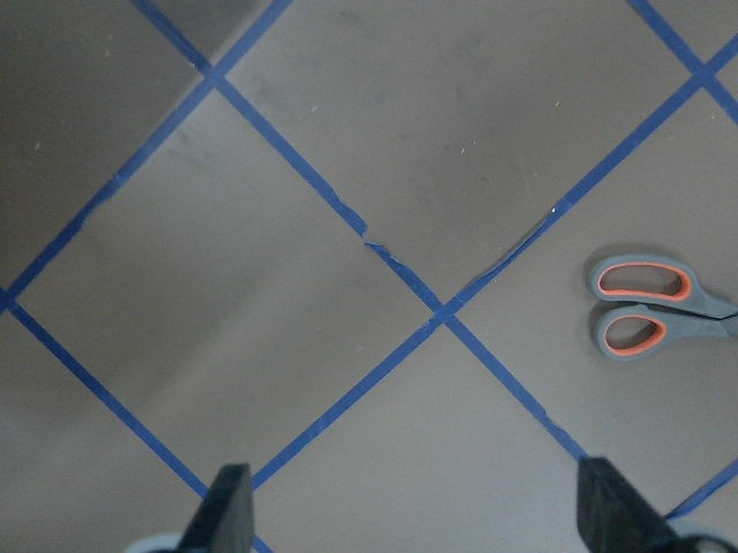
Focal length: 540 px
> Distance of the surface at (348, 127) relative to the surface at (292, 40)?
A. 7.0 centimeters B. 1.8 centimeters C. 3.5 centimeters
A. 7.0 centimeters
> How distant is the surface at (484, 304) from the surface at (535, 479)?
A. 14.3 centimeters B. 7.7 centimeters
A. 14.3 centimeters
> From this vantage point, how far off is the surface at (292, 40)?
A. 37.2 centimeters B. 72.1 centimeters C. 139.9 centimeters
A. 37.2 centimeters
